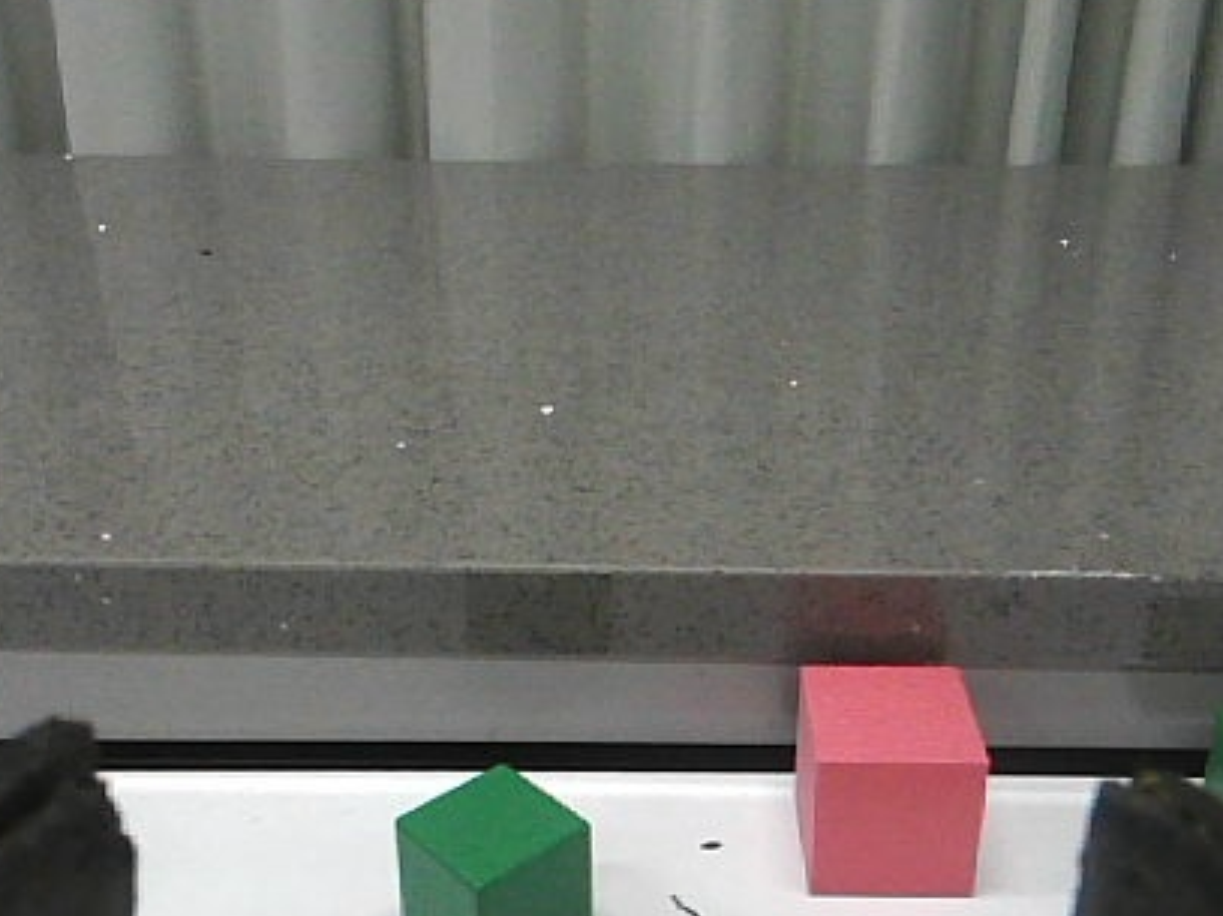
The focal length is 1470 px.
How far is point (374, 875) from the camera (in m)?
0.542
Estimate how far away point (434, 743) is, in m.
0.605
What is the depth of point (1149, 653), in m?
0.566
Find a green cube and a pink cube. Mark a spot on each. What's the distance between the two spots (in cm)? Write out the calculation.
Green cube: pixel (497, 857), depth: about 47.9 cm
Pink cube: pixel (890, 752), depth: about 50.9 cm
Offset across the image: about 13.6 cm
Depth offset = 50.9 - 47.9 = 3.0 cm
Distance = sqrt(offset across the image^2 + depth offset^2) = sqrt(13.6^2 + 3.0^2) = 13.9 cm
